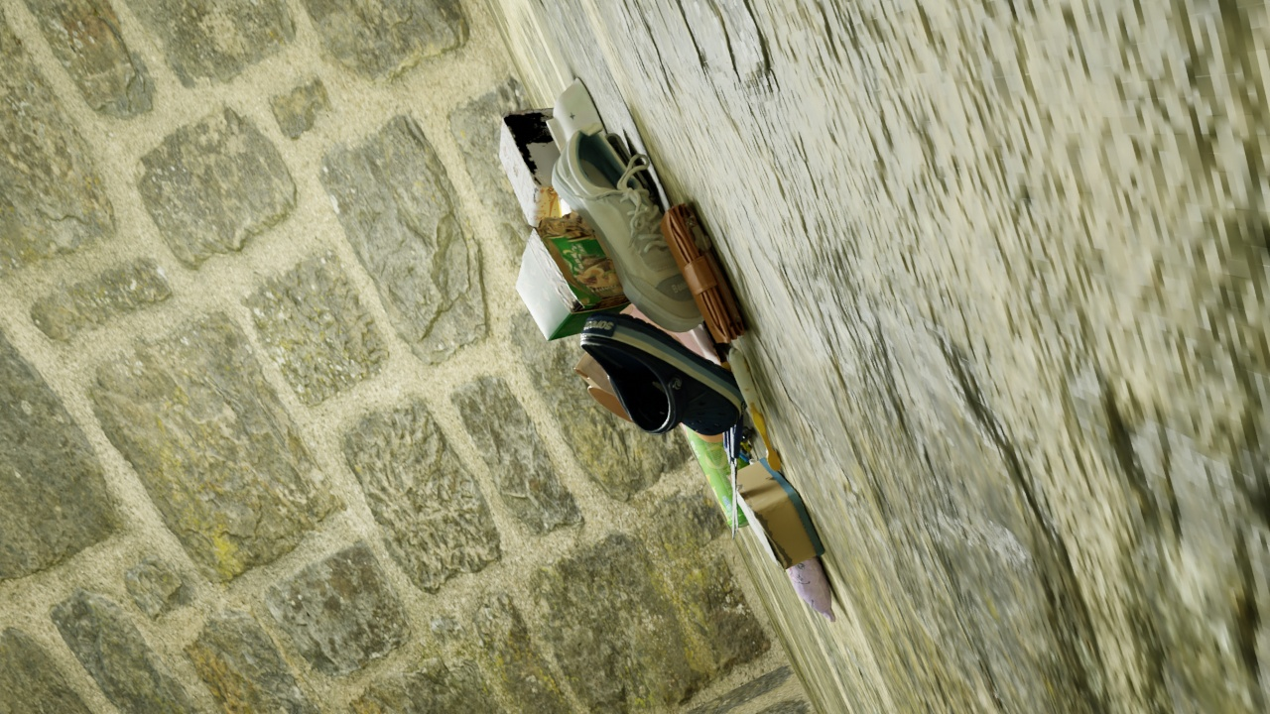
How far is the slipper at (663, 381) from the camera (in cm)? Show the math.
Edge pixels: (584, 327), (742, 423)
True size parallel to the image plane ≈ 20.0 cm
Size in pixels = √((742 − 584)² + (423 − 327)²) = 185 px
Focal length ≈ 910 px
Distance = focal length × true size ÷ size in pixels = 910 × 20.0 ÷ 185 = 98.4 cm
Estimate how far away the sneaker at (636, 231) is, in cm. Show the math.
Edge pixels: (572, 133), (699, 325)
True size parallel to the image plane ≈ 23.5 cm
Size in pixels = √((699 − 572)² + (325 − 133)²) = 230 px
Distance = focal length × true size ÷ size in pixels = 910 × 23.5 ÷ 230 = 93.0 cm
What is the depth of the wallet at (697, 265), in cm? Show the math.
Edge pixels: (671, 207), (735, 339)
True size parallel to the image plane ≈ 13.6 cm
Size in pixels = √((735 − 671)² + (339 − 207)²) = 147 px
Distance = focal length × true size ÷ size in pixels = 910 × 13.6 ÷ 147 = 84.2 cm
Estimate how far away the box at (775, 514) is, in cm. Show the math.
Edge pixels: (750, 464), (801, 562)
True size parallel to the image plane ≈ 13.1 cm
Size in pixels = √((801 − 750)² + (562 − 464)²) = 110 px
Distance = focal length × true size ÷ size in pixels = 910 × 13.1 ÷ 110 = 108.4 cm
